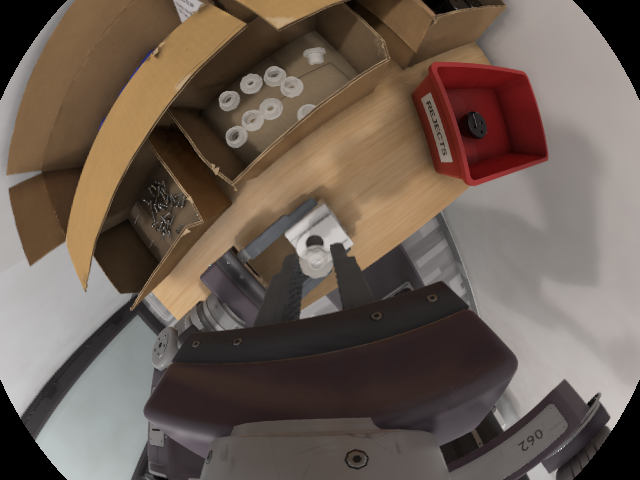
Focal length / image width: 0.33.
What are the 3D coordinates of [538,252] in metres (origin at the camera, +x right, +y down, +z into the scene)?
(0.645, 0.037, 0.379)

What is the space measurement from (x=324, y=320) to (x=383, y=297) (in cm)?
90.8

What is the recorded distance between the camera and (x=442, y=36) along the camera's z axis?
0.469ft

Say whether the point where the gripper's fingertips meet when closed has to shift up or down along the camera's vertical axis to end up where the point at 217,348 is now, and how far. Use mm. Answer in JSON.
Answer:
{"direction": "down", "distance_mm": 22}

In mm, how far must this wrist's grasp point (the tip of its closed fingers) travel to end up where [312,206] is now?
78

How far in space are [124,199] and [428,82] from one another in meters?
0.449

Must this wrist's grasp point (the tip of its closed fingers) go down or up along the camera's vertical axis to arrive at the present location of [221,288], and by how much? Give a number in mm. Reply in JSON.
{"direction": "down", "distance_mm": 33}

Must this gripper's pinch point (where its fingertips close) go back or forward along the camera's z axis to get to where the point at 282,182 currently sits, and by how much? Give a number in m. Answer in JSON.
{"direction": "forward", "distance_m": 0.082}

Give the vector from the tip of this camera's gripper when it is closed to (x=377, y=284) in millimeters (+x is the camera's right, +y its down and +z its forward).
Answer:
(254, 176, 696)

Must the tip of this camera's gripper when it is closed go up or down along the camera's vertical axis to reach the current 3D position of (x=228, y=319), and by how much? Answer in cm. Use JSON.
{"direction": "down", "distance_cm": 6.7}

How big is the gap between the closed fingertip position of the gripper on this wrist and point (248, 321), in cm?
11.0

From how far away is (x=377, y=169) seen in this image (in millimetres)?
265

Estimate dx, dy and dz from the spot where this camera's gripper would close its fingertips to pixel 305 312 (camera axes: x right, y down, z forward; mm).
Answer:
(-83, 412, 1011)

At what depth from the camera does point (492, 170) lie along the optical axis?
0.199 m

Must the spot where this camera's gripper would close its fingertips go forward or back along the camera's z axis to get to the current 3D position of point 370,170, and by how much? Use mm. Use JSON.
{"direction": "forward", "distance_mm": 81}

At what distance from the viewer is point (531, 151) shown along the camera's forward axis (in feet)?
0.666

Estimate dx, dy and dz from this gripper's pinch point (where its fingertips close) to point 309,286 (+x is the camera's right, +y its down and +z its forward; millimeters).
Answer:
(-9, 36, 59)

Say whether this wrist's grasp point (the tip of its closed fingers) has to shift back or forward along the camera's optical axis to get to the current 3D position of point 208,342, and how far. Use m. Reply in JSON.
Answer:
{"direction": "back", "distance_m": 0.116}

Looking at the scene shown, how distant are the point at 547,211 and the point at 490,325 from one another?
1171mm

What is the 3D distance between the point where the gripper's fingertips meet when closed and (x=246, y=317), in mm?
107
